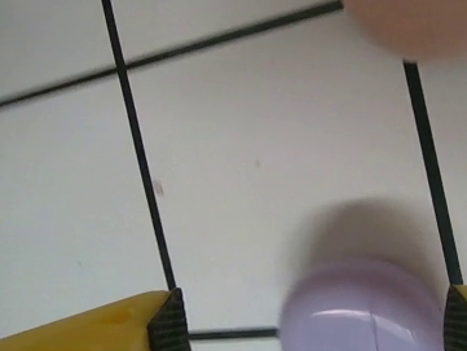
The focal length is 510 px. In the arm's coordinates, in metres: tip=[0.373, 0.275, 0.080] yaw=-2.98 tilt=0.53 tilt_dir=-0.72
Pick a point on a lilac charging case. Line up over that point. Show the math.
Lilac charging case: at (361, 325)
Where the gripper would land: (389, 226)
Gap right in the image ≈ -0.004 m
Gap up in the image ≈ -0.026 m
Image right, in the arm's axes = (cos(yaw), sin(yaw)) = (cos(-2.98), sin(-2.98)) = (-0.987, -0.161)
Image up, in the arm's axes = (-sin(yaw), cos(yaw)) = (0.161, -0.987)
Move = gap right × image right + gap up × image up = -0.004 × (-0.987, -0.161) + (-0.026) × (0.161, -0.987) = (0.000, 0.026) m
Goal = tip + move = (0.373, 0.275) + (0.000, 0.026) = (0.373, 0.301) m
Length of the move = √(0.000² + 0.026²) = 0.026 m
Lined up before moving (within 0.02 m)? 0.026 ≥ 0.02, so no
